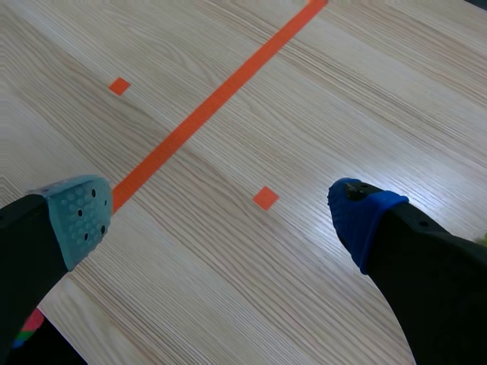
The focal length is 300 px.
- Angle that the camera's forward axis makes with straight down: 21°
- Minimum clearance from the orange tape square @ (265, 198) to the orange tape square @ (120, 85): 20.1cm
